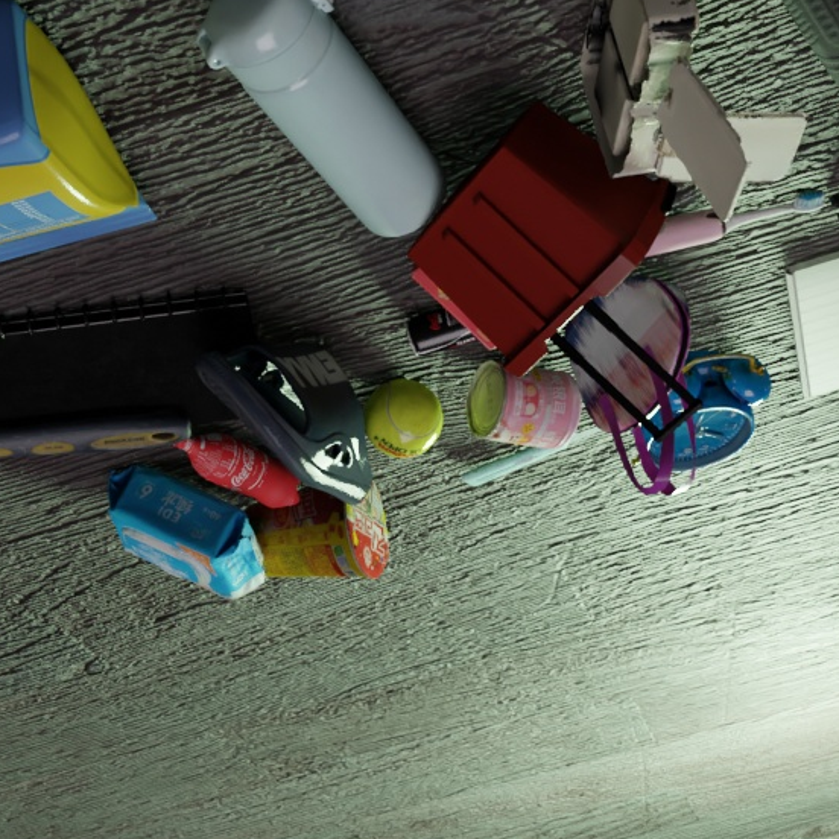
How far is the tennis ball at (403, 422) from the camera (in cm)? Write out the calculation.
Edges: (403, 377), (403, 458)
True size parallel to the image plane ≈ 6.7 cm
Apparent size = 458 − 377 = 81 px
Focal length ≈ 1390 px
Depth = focal length × true size ÷ apparent size = 1390 × 6.7 ÷ 81 = 115.0 cm
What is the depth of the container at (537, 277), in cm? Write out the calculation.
Edges: (452, 195), (677, 390)
True size parallel to the image plane ≈ 19.6 cm
Apparent size = √((677 − 452)² + (390 − 195)²) = 298 px
Depth = focal length × true size ÷ apparent size = 1390 × 19.6 ÷ 298 = 91.4 cm
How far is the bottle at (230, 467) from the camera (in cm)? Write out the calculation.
Edges: (175, 444), (299, 496)
True size parallel to the image plane ≈ 11.5 cm
Apparent size = √((299 − 175)² + (496 − 444)²) = 134 px
Depth = focal length × true size ÷ apparent size = 1390 × 11.5 ÷ 134 = 119.3 cm
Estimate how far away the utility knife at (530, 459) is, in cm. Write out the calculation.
Edges: (462, 482), (588, 431)
True size parallel to the image plane ≈ 12.5 cm
Apparent size = √((588 − 462)² + (482 − 431)²) = 136 px
Depth = focal length × true size ÷ apparent size = 1390 × 12.5 ÷ 136 = 127.8 cm
